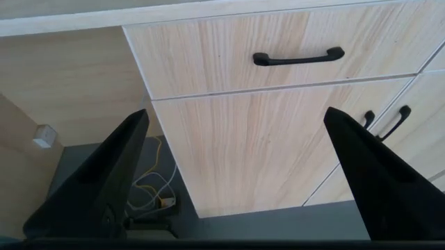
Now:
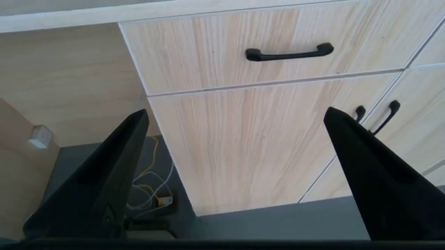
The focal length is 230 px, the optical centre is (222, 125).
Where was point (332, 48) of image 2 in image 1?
[342, 52]
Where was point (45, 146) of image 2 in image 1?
[49, 145]
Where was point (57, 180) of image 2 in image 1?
[60, 179]
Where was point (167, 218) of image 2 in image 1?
[169, 219]
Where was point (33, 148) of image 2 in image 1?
[37, 147]
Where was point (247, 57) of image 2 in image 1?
[255, 62]
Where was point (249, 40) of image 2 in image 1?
[257, 44]
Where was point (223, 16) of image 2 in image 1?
[231, 19]
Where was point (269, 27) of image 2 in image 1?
[278, 31]
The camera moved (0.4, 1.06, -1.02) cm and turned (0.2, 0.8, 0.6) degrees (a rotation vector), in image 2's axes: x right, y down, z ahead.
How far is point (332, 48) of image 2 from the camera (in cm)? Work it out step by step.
Match in image 1: (342, 52)
Lens distortion: small
Corrected for the turn = (342, 52) rotated by (-0.2, -0.8, -0.6) degrees = (337, 52)
Shift in x = 337 - 332 = 5 px, too small to triangulate
Depth ~ 35.7 cm
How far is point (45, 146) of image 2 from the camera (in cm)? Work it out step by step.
Match in image 1: (49, 145)
Lens distortion: small
Corrected for the turn = (49, 145) rotated by (-0.2, -0.8, -0.6) degrees = (44, 148)
Shift in y = 148 - 146 = 2 px, too small to triangulate
Depth ~ 113.3 cm
